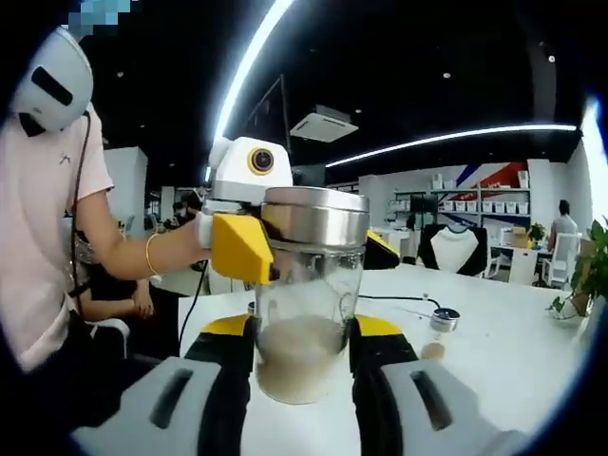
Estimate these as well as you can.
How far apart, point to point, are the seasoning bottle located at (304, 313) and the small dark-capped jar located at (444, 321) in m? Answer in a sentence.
It comes to 0.304 m.
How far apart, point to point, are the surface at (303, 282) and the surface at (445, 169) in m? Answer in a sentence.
It comes to 5.787 m.
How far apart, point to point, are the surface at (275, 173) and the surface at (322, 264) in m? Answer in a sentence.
It comes to 0.128 m.
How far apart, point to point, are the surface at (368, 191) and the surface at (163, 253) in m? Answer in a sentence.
It comes to 6.251 m.
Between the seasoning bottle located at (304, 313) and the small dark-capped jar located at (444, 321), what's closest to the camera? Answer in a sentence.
I'd say the seasoning bottle.
